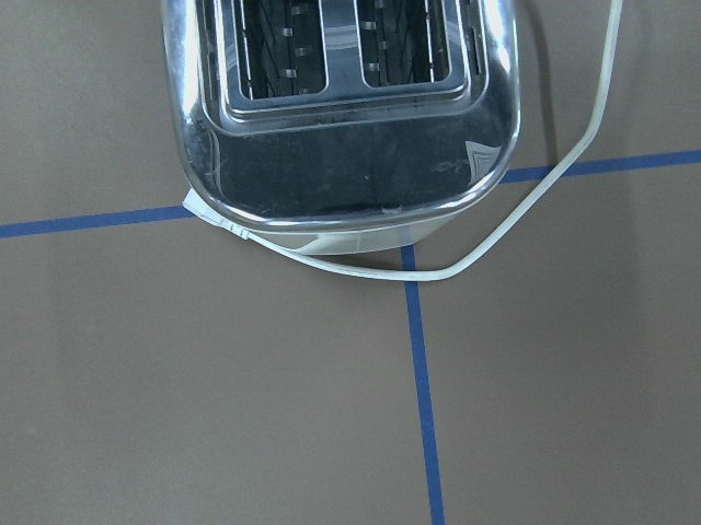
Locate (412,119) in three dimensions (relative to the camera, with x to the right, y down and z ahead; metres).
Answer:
(0.027, -0.062, 0.219)

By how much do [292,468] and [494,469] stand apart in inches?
6.10

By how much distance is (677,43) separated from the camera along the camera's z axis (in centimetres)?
40.3

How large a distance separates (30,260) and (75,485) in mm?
181

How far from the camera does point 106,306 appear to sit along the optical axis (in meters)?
0.403

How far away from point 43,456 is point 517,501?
371 millimetres

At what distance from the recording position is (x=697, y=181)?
397mm

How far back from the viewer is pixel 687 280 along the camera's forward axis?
39.3cm

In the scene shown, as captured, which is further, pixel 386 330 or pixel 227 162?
pixel 386 330

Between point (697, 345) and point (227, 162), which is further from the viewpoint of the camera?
point (697, 345)

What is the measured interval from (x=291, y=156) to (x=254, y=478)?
0.279 m

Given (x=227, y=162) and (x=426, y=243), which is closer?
(x=227, y=162)

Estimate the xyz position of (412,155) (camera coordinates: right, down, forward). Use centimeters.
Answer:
(2.6, -4.7, 21.7)

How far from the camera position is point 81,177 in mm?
409

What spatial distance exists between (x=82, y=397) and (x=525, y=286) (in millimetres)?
358

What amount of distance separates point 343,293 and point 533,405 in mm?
170

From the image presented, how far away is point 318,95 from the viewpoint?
0.728 feet

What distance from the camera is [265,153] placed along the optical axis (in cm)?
21.9

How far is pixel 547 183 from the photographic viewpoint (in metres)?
0.396

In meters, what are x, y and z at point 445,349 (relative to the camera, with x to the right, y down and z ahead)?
(0.074, 0.066, 0.395)

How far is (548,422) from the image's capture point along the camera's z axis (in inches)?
15.38
